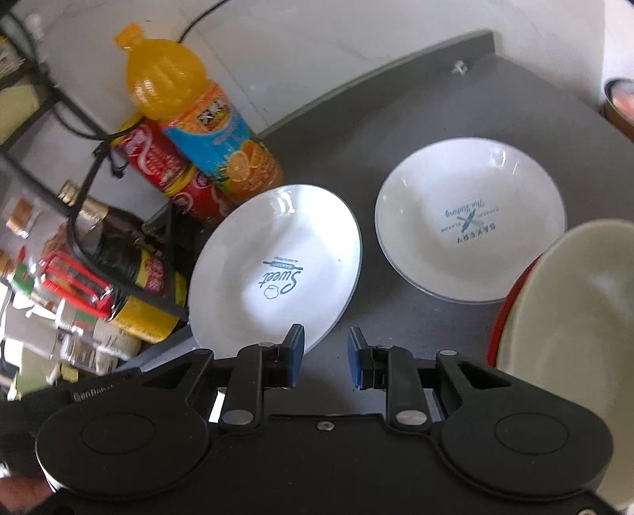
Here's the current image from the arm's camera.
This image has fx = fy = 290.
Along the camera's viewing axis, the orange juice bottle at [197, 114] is 10.2 inches out.
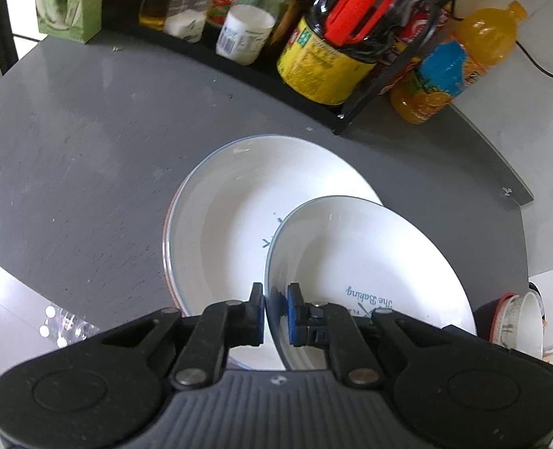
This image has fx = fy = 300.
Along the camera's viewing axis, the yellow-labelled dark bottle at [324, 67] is 11.0 inches out.
